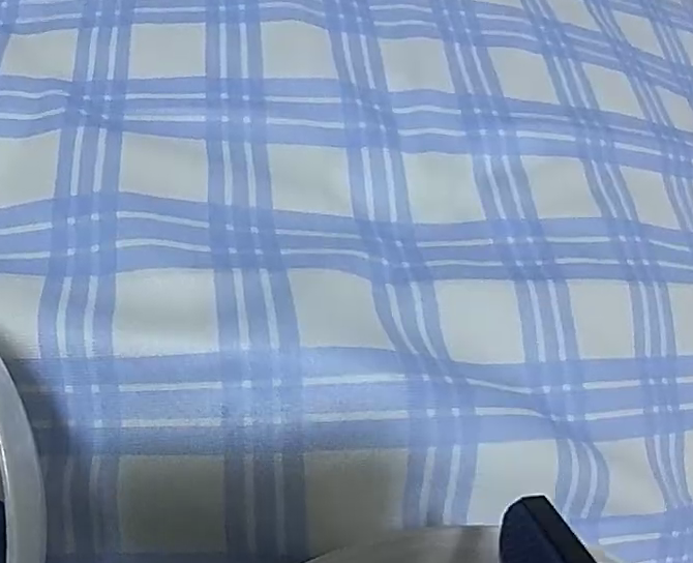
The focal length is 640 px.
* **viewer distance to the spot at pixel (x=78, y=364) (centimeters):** 15.9
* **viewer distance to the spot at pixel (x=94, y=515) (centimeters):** 15.1
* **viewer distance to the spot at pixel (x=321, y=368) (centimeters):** 17.3
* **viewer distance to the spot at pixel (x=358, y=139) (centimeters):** 23.0
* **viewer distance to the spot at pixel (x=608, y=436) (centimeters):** 20.5
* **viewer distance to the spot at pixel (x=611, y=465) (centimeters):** 19.8
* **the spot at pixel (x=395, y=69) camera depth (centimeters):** 24.8
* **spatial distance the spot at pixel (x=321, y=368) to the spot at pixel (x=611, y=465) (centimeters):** 10.8
